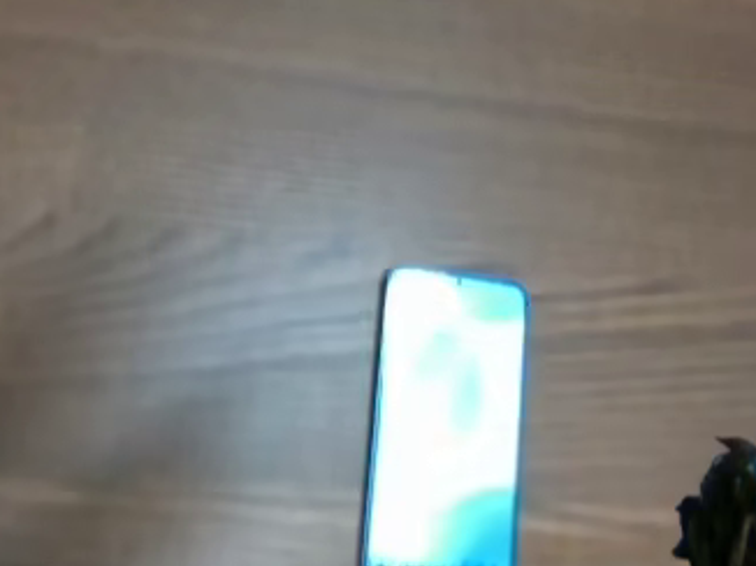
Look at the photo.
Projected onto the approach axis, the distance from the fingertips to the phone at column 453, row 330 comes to 0.247 m.
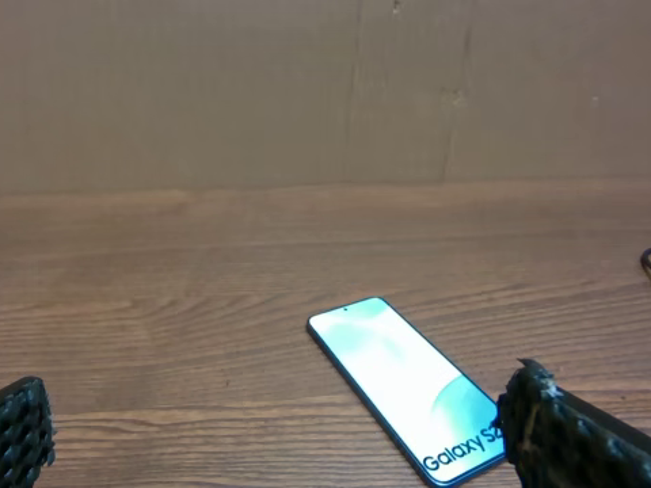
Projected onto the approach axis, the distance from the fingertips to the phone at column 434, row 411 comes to 0.137 m.
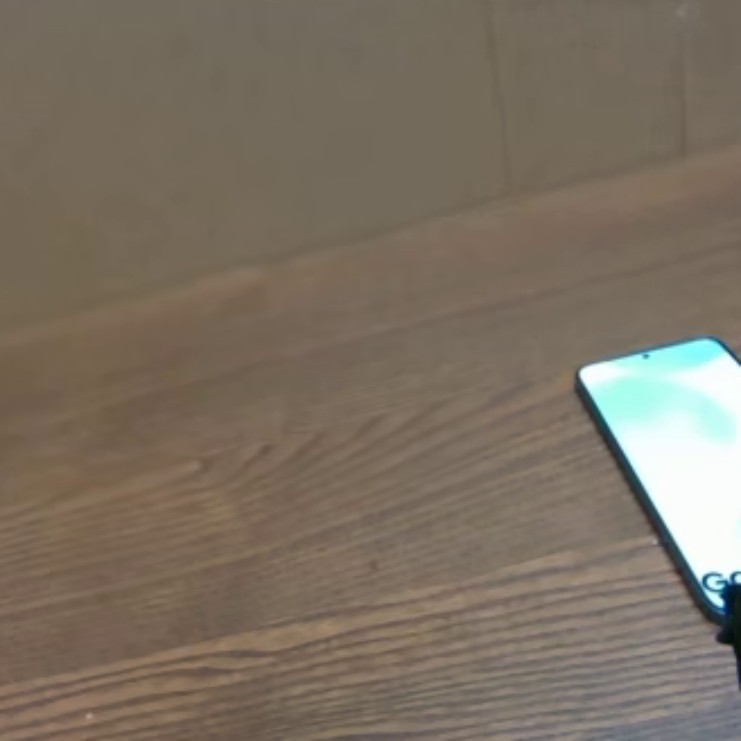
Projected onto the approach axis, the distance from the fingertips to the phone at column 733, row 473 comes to 0.172 m.
